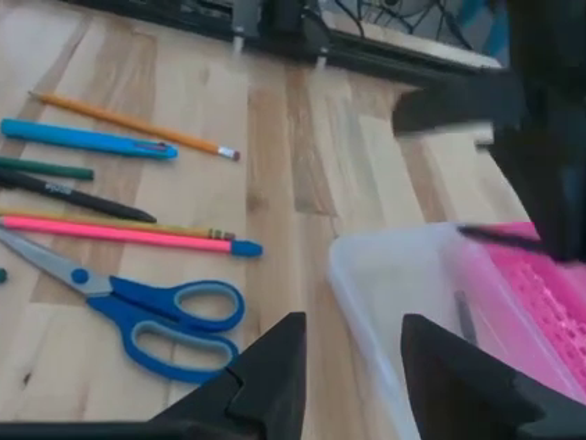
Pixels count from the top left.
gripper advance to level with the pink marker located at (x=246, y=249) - 23 cm.
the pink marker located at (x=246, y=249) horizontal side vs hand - Left.
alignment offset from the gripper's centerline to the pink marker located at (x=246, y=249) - Left: 6 cm, down: 6 cm.
